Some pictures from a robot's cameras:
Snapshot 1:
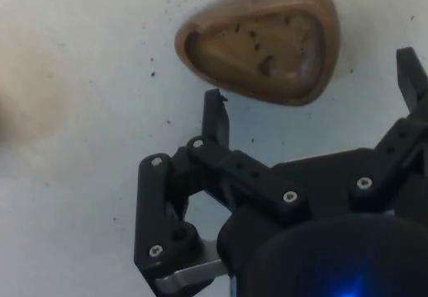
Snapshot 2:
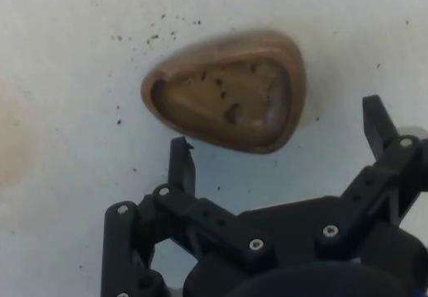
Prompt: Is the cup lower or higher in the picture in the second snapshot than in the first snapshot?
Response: Lower.

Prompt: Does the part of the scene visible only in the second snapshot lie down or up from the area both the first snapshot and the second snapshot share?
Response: Up.

